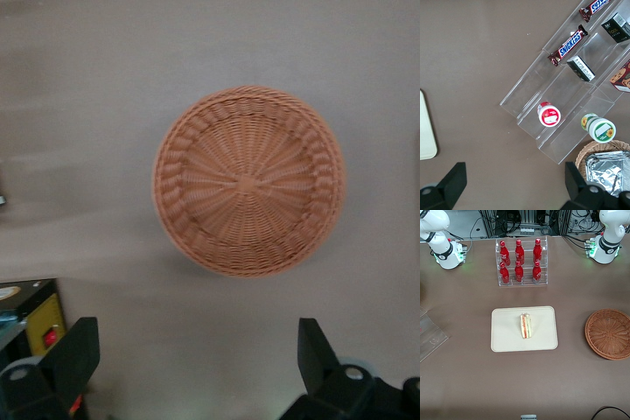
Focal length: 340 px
- depth from camera for the point at x=313, y=129
A) 0.881 meters
B) 0.280 meters
C) 1.563 meters
D) 0.496 meters
- D) 0.496 meters
- If I'm looking through this camera, how far away is the point at x=322, y=312?
A) 0.610 meters
B) 0.388 meters
C) 0.959 meters
D) 0.247 meters
- A) 0.610 meters
- ok so the point at x=156, y=280 and the point at x=306, y=54, which one is further away from the camera in this shot
A) the point at x=156, y=280
B) the point at x=306, y=54
- A) the point at x=156, y=280
